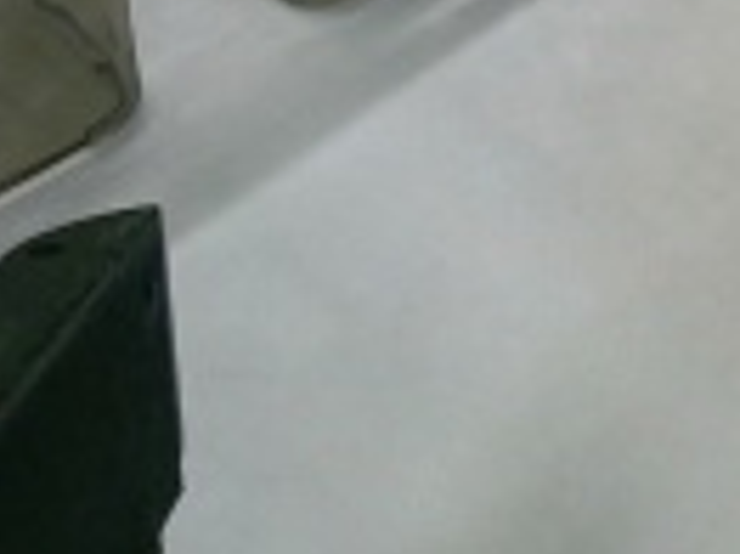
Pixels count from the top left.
Please identify which of the spot at pixel [386, 217] and the spot at pixel [669, 534] is nearest the camera.
A) the spot at pixel [386, 217] B) the spot at pixel [669, 534]

B)

Please identify which of the spot at pixel [70, 375] and the spot at pixel [189, 336] is nearest the camera.
A) the spot at pixel [70, 375] B) the spot at pixel [189, 336]

A)

i need the depth for the spot at pixel [691, 488]
A) 90 millimetres B) 176 millimetres

B)

Tell me how far into the scene the spot at pixel [313, 370] sits, measured from the camera.
A) 93 millimetres B) 132 millimetres C) 187 millimetres

C)

Find the depth of the spot at pixel [324, 364].
A) 320 millimetres B) 188 millimetres

B)

Based on this photo, what's the distance between the spot at pixel [70, 375] and the spot at pixel [313, 370]?
A) 107 millimetres B) 234 millimetres

A)

Using depth, how far is the spot at pixel [189, 336] from the spot at pixel [691, 488]?
A) 49 millimetres B) 78 millimetres

B)

